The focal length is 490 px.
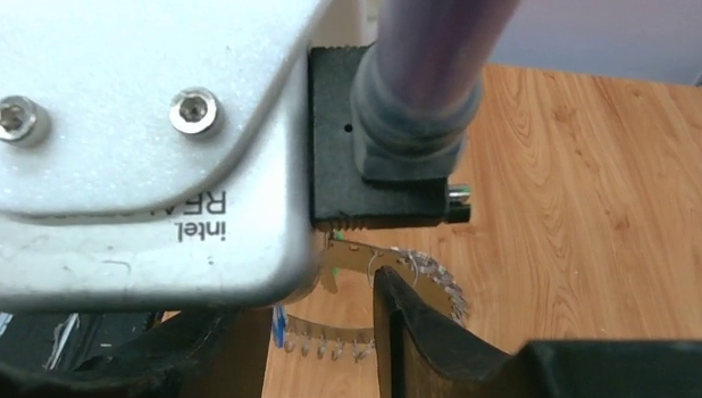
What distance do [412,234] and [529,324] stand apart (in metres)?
0.144

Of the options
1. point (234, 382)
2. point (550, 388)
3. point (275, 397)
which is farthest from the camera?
point (275, 397)

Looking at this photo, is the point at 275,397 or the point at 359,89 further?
the point at 275,397

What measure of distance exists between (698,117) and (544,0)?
271 millimetres

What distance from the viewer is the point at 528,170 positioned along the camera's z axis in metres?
0.596

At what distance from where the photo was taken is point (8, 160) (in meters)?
0.053

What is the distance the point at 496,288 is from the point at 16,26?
1.572 feet

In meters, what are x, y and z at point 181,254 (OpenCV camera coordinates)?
(-0.019, 0.006, 0.055)

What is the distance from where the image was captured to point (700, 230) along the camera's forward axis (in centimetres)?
55.5

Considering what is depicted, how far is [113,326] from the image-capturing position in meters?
0.426

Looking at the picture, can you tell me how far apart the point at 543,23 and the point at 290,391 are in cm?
64.1

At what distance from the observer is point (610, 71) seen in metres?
0.793

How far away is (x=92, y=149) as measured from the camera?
2.10 inches

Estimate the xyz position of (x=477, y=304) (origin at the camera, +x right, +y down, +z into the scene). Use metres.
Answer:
(0.122, 0.102, 0.471)

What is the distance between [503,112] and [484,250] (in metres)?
0.239

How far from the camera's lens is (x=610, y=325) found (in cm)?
46.7

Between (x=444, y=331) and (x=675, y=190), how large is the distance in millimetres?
632

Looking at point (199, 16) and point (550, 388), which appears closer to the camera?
point (550, 388)

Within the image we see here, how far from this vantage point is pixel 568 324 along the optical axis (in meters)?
0.464

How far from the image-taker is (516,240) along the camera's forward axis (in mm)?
525

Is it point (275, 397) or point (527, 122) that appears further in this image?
point (527, 122)

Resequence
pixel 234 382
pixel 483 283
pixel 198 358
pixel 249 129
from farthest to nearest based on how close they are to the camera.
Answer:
pixel 483 283 > pixel 234 382 > pixel 198 358 > pixel 249 129

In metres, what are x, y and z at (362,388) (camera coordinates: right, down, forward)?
(0.010, 0.161, 0.410)
